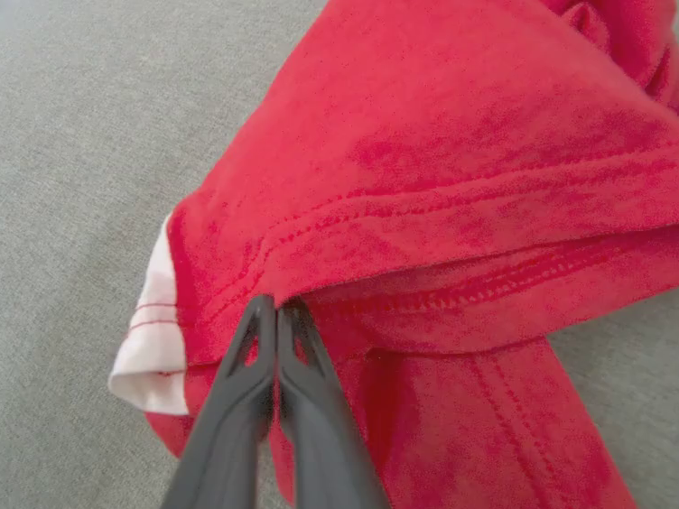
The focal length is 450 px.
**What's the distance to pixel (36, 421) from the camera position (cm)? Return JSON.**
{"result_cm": 16.8}

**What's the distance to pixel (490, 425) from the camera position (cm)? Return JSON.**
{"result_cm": 12.1}

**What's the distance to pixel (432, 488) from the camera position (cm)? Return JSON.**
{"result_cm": 12.0}

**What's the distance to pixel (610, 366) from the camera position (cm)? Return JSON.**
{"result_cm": 13.1}

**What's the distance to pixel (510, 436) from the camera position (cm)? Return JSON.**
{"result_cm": 12.0}

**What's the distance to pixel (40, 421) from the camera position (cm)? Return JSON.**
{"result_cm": 16.8}

